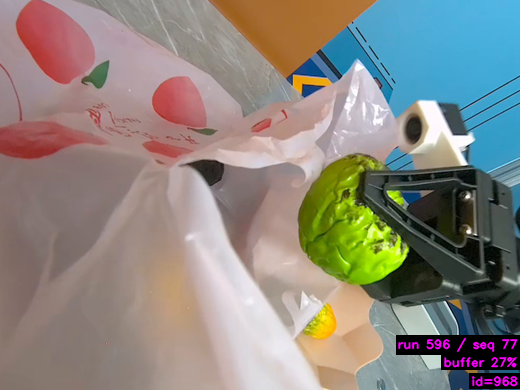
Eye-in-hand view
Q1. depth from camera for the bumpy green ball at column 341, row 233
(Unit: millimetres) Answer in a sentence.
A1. The photo places the bumpy green ball at column 341, row 233 at a depth of 189 millimeters.

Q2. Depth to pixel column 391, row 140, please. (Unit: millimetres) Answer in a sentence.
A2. Looking through the camera, pixel column 391, row 140 is about 263 millimeters away.

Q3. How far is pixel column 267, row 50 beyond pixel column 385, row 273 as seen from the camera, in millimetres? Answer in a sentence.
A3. The depth of pixel column 267, row 50 minus the depth of pixel column 385, row 273 comes out to 505 millimeters.

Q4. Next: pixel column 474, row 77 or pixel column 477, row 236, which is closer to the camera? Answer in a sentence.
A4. For pixel column 474, row 77 versus pixel column 477, row 236, closer to the camera is pixel column 477, row 236.

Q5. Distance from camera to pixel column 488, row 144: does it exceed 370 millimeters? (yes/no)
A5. yes

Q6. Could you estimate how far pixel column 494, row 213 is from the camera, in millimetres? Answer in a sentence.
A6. Pixel column 494, row 213 has a depth from the camera of 190 millimeters.

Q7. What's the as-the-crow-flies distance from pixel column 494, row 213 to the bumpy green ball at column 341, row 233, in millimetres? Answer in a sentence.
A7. Taking depth into account, pixel column 494, row 213 and the bumpy green ball at column 341, row 233 are 97 millimeters apart.

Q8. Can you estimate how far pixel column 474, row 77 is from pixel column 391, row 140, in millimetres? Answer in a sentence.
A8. The estimated distance from pixel column 474, row 77 to pixel column 391, row 140 is 591 millimeters.

